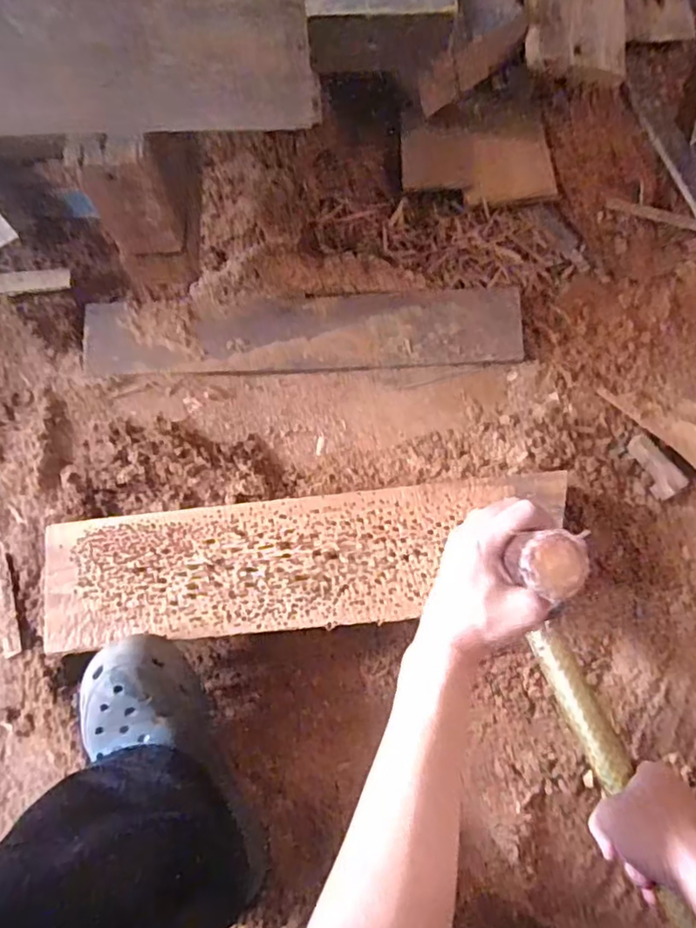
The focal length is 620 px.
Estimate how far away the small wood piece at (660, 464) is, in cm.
65.9
